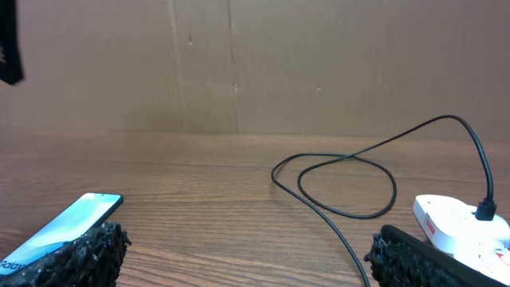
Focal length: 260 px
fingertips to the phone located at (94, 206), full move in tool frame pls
left by 24.9 cm, down by 18.7 cm, forward by 24.9 cm
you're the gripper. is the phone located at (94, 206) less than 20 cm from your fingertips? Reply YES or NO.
NO
